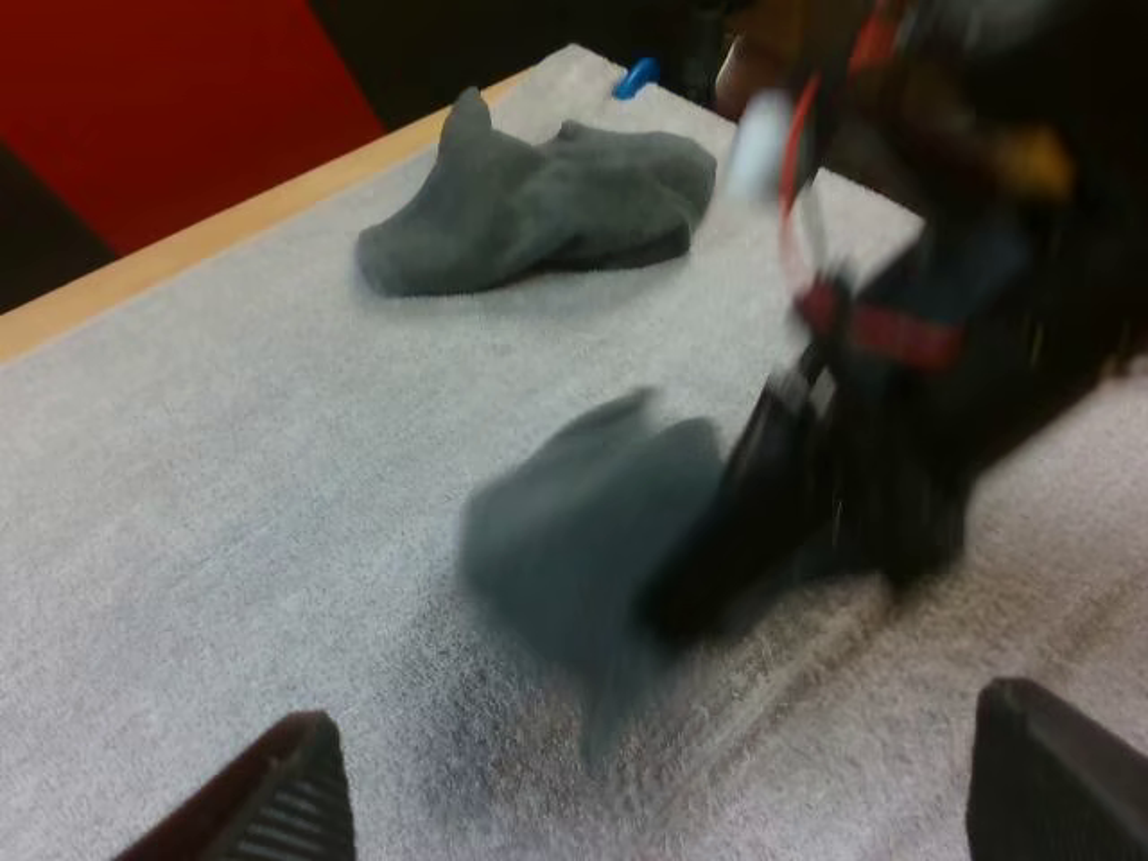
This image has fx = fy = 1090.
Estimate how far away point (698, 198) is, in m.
0.70
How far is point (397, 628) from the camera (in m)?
0.52
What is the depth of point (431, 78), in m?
0.88
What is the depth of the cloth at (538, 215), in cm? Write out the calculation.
True size ≈ 17.1 cm
Edge pixels: (420, 189), (688, 249)
Size in pixels = sqrt((688 - 420)^2 + (249 - 189)^2) = 275 px
Depth = focal length * true size / size in pixels = 1090 * 17.1 / 275 = 67.8 cm
